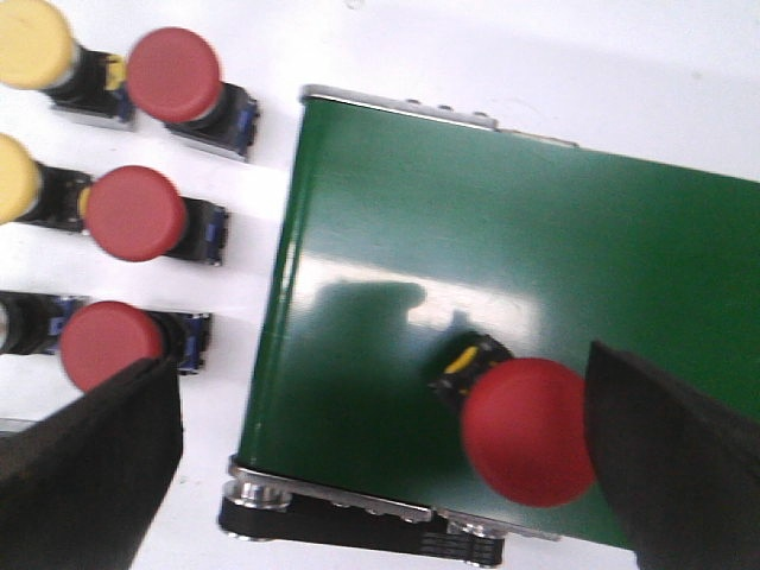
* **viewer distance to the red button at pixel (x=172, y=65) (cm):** 23.1
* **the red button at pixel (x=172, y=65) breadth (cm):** 3.6
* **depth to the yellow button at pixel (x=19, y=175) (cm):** 22.9
